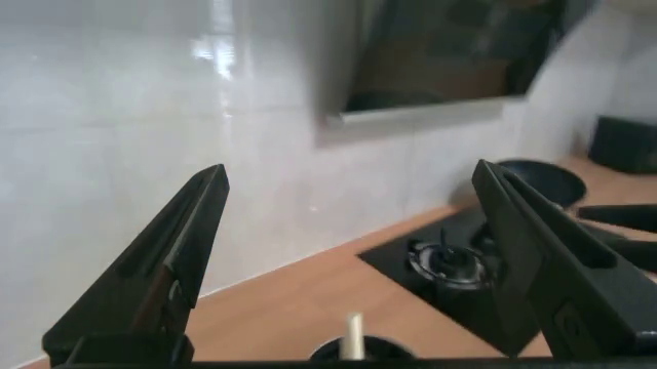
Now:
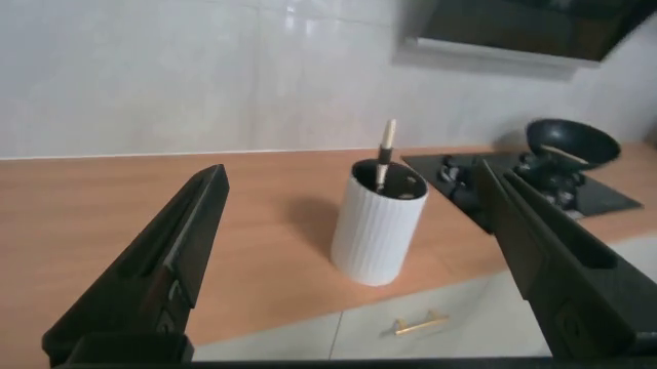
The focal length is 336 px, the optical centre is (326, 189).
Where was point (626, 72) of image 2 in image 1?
[543, 99]
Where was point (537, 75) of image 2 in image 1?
[469, 120]
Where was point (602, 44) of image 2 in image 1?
[523, 78]
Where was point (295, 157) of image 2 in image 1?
[219, 297]
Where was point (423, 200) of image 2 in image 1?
out of view
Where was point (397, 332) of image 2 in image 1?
out of view
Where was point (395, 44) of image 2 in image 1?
[315, 125]
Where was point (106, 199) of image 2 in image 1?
out of view
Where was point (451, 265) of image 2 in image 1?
out of view
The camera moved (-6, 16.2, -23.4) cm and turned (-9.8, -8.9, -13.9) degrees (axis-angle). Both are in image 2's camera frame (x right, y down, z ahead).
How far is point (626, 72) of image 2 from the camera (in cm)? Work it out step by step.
Match in image 1: (543, 99)
Lens distortion: too large to triangulate
Depth ≈ 150.2 cm
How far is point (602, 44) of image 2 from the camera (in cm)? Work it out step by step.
Match in image 1: (523, 78)
Lens distortion: small
Without the rotation = (523, 78) rotated by (9.8, 8.9, 13.9) degrees = (652, 61)
Shift in x = 652 - 602 = 50 px
Pixels from centre = 652 - 326 = 326 px
Depth = (focal length × move right - pixels from centre × move ahead) / shift = (336 × (-6) - 326 × (-23.4)) / 50 = (-2016 - (-7628.4)) / 50 = 5612.4 / 50 = 112.2 cm
